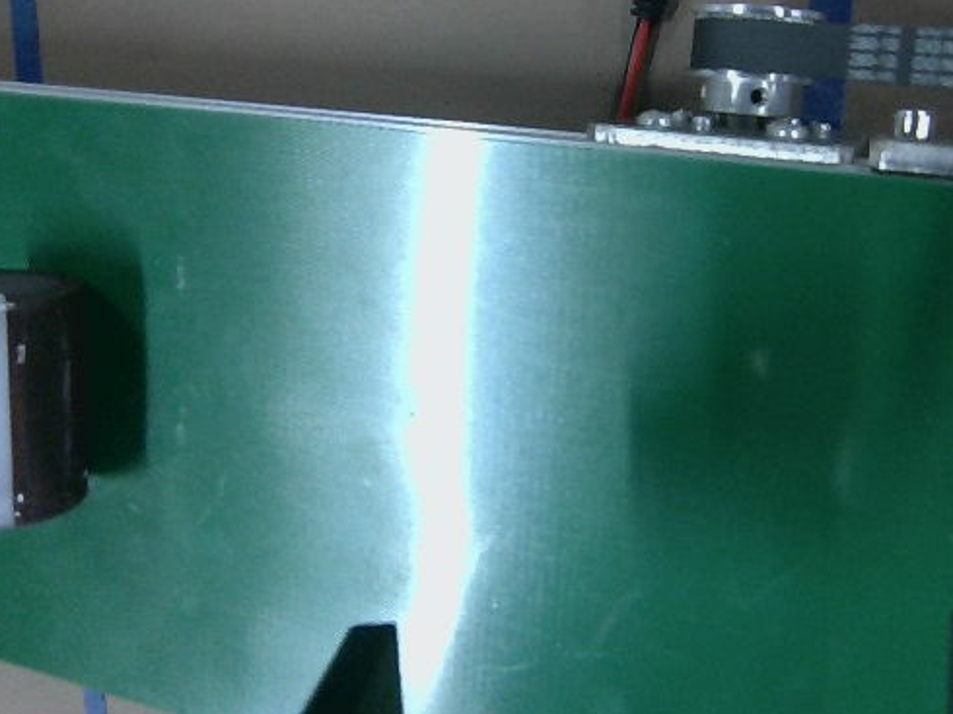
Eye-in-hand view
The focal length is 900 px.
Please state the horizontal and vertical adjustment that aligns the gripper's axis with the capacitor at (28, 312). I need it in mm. Left 132mm, up 54mm
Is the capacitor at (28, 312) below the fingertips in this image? No
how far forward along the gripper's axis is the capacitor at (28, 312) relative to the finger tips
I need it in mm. Roughly 33mm
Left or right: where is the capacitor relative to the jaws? Left
